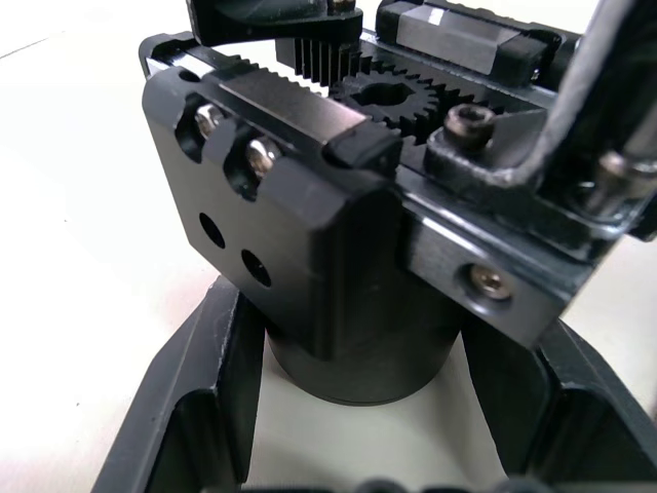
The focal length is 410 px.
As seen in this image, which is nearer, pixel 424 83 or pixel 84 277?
pixel 424 83

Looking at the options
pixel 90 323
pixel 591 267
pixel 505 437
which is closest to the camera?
pixel 591 267

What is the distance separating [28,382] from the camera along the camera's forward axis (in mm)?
91

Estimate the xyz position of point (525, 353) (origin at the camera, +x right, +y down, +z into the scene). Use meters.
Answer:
(0.032, 0.018, 0.064)

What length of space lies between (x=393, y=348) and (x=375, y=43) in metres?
0.06

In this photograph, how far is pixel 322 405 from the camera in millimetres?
89

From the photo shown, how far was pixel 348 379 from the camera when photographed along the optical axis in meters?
0.08

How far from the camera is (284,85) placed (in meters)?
0.06

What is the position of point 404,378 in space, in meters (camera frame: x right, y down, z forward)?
(0.016, 0.028, 0.082)

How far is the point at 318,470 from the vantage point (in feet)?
0.27

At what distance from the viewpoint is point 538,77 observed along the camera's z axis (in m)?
0.06

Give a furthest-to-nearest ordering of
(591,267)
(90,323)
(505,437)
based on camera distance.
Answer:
1. (90,323)
2. (505,437)
3. (591,267)

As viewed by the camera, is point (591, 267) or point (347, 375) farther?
point (347, 375)

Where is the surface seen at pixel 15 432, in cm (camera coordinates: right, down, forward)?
(-6.6, 4.0, 8.4)

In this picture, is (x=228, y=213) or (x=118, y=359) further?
(x=118, y=359)

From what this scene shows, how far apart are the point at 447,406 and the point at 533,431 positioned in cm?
2.7

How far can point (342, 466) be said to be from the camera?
0.269ft

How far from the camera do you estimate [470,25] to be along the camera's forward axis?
6.6 cm

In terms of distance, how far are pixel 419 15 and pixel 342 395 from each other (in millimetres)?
72

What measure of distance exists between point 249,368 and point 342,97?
0.05m

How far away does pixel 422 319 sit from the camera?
6.9cm
